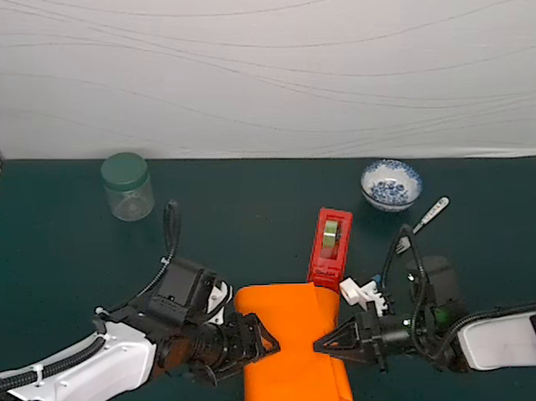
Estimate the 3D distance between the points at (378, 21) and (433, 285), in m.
0.482
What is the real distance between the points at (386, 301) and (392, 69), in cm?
45.4
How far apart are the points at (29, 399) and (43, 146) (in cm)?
85.2
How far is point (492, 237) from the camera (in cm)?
112.1
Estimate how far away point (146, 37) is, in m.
1.052
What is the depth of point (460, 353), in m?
0.743
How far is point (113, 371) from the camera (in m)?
0.579
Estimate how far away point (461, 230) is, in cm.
114.1
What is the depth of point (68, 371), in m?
0.534
